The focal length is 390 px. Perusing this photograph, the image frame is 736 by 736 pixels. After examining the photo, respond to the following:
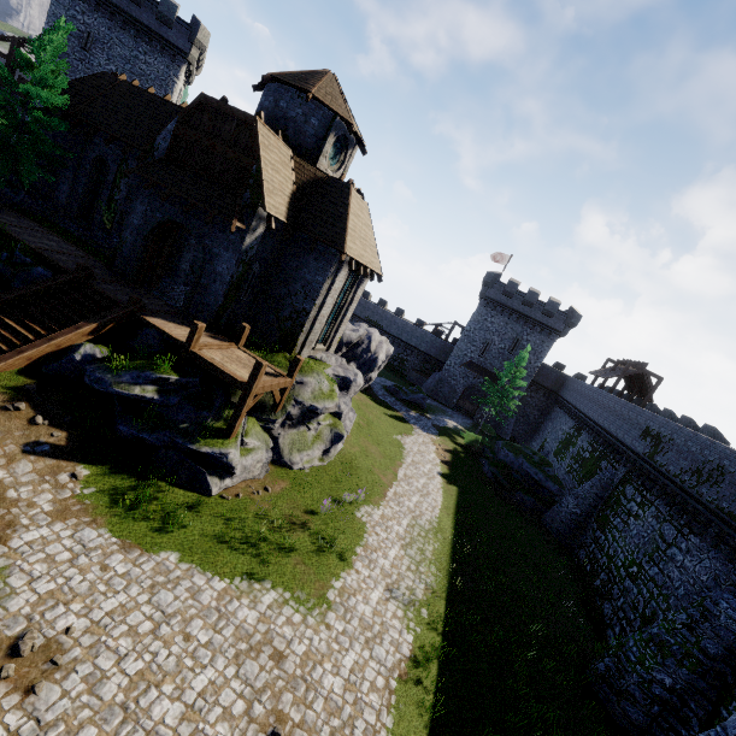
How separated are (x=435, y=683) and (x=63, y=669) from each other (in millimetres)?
9344

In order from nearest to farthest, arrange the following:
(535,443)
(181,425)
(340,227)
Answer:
(181,425) < (340,227) < (535,443)

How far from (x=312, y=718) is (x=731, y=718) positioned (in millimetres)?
8832

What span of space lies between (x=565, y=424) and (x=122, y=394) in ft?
132

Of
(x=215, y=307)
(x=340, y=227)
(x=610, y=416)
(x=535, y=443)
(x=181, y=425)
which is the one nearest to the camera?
(x=181, y=425)

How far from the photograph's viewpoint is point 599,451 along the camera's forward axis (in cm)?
2957

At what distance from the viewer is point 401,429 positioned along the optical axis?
31385mm

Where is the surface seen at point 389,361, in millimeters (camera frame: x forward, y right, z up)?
(55096, 3128, 855)

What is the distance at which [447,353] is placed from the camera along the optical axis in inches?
2057

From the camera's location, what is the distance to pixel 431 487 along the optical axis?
23781mm

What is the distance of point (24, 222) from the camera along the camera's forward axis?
19362 mm

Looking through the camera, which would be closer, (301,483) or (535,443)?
(301,483)

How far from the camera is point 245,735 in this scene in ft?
26.1

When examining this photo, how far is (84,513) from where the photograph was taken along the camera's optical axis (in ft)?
35.6

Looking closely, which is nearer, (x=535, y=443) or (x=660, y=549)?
(x=660, y=549)

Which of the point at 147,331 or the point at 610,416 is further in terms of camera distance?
the point at 610,416

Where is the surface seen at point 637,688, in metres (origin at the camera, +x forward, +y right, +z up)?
(13.33, 9.32, -11.06)

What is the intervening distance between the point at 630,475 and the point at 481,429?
2144cm

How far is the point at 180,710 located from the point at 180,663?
3.02 feet

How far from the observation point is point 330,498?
56.8 ft

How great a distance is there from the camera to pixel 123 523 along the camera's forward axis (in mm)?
11148

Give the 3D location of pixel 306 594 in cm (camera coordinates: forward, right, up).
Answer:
(1191, -189, -699)

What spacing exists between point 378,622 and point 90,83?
105 feet
